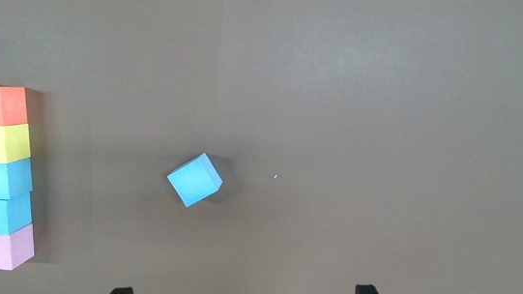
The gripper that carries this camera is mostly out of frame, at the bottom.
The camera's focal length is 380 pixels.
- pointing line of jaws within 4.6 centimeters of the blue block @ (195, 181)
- no
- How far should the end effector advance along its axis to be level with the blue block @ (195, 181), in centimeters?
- 43.4 centimeters
